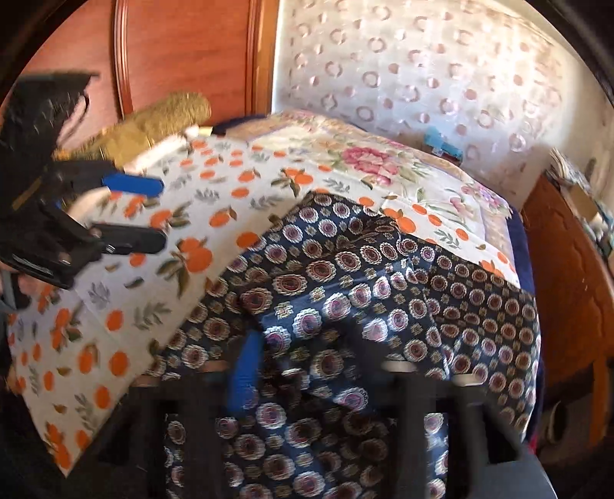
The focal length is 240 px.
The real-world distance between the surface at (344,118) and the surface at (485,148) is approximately 1.21 metres.
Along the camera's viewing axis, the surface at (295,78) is 1.66 metres out.
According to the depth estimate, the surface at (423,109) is 1.39 metres from the camera.
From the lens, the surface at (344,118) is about 1.76 metres away.
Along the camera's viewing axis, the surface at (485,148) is 1.27 metres out.
